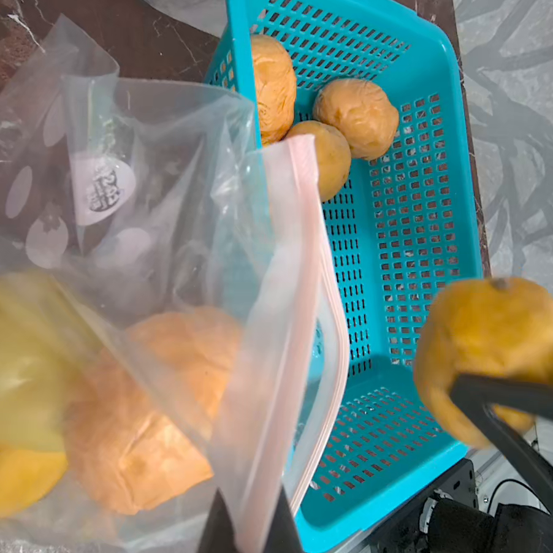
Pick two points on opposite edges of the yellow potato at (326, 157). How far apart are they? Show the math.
True size ≈ 6.1 cm
Edges: (306, 120), (342, 186)
Size in the image = √((342 - 306)² + (186 - 120)²) = 75 px
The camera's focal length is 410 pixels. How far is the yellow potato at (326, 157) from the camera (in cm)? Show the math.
Distance from the camera = focal length × true size / size in the image = 410 × 6.1 / 75 = 33.3 cm
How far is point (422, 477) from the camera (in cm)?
31.8
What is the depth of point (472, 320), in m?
0.197
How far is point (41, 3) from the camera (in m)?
0.277
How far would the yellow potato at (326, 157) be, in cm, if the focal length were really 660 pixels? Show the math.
Distance from the camera = focal length × true size / size in the image = 660 × 6.1 / 75 = 53.7 cm
